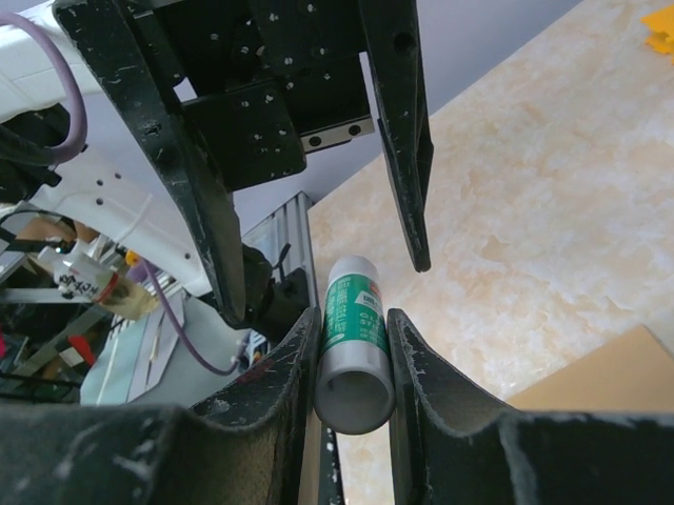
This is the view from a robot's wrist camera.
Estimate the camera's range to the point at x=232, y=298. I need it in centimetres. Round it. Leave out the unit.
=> 18
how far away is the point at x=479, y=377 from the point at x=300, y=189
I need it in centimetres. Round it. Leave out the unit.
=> 55
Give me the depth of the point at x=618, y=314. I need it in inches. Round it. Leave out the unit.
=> 14
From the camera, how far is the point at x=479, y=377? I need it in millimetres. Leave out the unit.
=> 417
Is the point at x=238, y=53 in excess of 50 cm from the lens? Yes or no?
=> no
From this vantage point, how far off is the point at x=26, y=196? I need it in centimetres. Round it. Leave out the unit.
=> 44
